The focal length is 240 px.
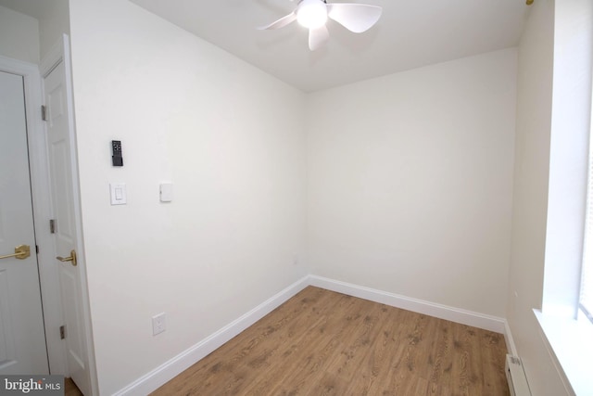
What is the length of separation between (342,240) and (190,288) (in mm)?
1822

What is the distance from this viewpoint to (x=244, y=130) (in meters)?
2.32

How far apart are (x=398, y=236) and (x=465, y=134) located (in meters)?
1.17

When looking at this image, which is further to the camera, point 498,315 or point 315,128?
point 315,128

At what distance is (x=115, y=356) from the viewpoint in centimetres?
149

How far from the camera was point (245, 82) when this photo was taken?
2309mm

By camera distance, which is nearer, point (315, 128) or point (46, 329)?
point (46, 329)

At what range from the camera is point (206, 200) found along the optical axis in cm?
200

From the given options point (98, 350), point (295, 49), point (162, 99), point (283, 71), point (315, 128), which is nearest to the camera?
point (98, 350)

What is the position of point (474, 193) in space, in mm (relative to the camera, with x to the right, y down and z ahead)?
(1651, -43, 2260)

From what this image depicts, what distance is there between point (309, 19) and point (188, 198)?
4.68 feet

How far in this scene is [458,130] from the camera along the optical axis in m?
2.31

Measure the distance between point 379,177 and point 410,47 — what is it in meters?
1.24

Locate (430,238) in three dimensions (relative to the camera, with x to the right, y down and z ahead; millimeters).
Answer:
(1368, 416, 2494)

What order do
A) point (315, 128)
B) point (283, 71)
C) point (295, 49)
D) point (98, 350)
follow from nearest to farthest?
point (98, 350) → point (295, 49) → point (283, 71) → point (315, 128)

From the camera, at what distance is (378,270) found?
9.23 feet

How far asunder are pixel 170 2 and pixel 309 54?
1111 millimetres

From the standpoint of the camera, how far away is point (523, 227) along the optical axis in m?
1.66

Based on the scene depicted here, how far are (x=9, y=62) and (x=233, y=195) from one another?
5.28ft

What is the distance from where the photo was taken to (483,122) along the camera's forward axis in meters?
2.20

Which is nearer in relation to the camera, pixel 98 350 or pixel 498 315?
pixel 98 350

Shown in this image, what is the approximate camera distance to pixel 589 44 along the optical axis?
1099mm

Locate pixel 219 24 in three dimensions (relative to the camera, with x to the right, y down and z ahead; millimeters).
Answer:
(-555, -1242, 1751)
